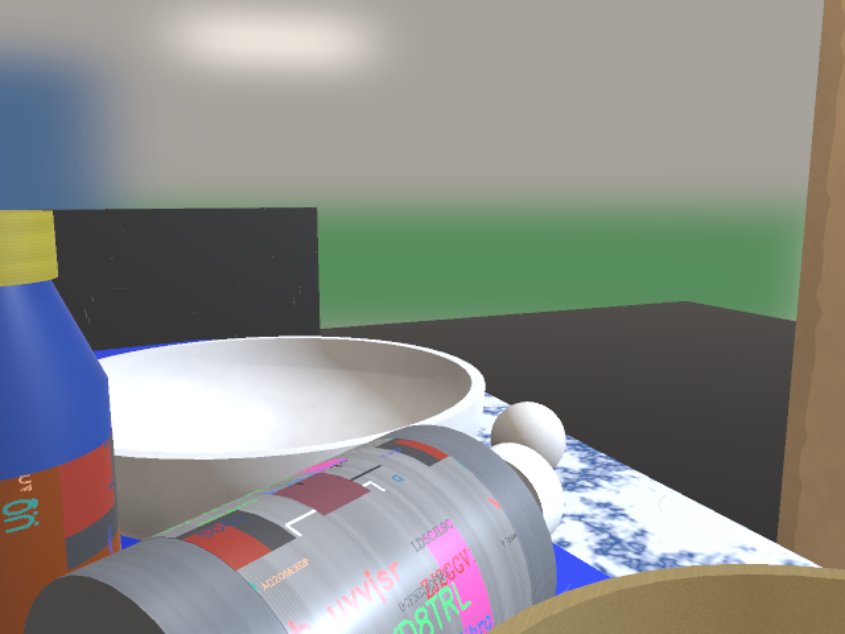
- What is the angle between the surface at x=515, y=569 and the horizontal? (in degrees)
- 72°
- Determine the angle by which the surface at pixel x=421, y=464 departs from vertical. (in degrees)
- 75°
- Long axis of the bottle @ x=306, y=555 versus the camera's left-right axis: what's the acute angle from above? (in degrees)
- 55°
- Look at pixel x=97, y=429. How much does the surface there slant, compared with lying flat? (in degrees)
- 90°
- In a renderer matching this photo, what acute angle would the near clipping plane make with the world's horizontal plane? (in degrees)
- 80°
